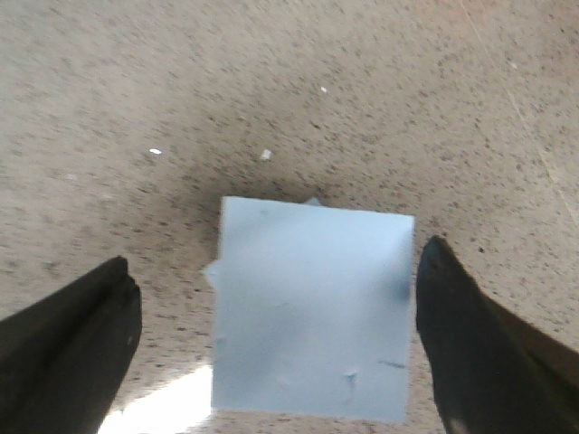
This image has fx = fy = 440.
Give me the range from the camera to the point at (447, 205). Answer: Roughly 26.2 cm from the viewpoint.
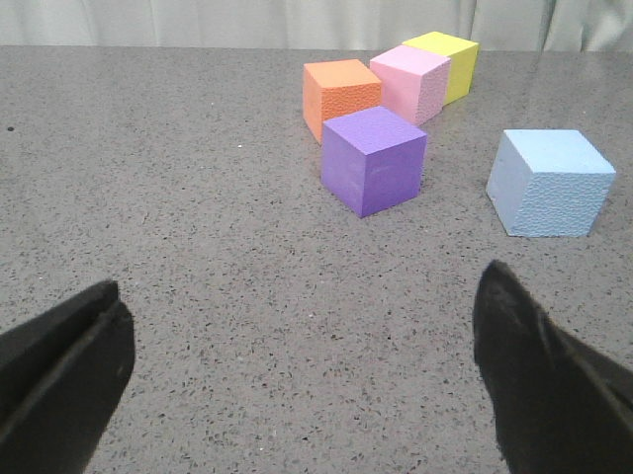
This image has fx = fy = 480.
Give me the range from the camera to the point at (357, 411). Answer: Roughly 25.5 cm from the viewpoint.
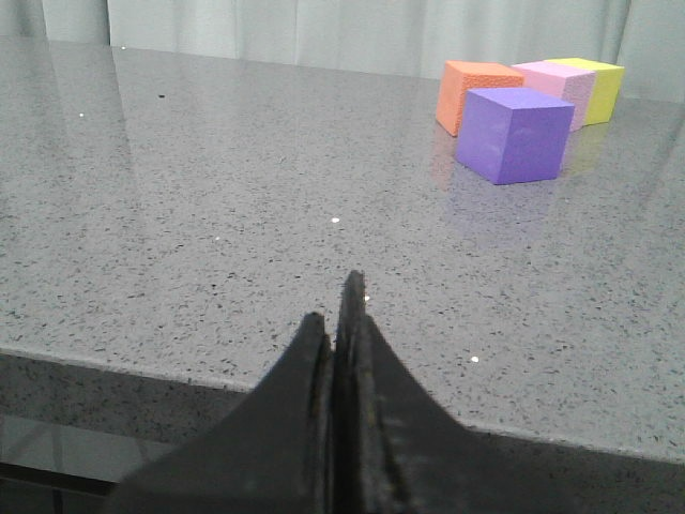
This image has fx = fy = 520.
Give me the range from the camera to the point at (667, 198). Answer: Roughly 40.3 cm from the viewpoint.
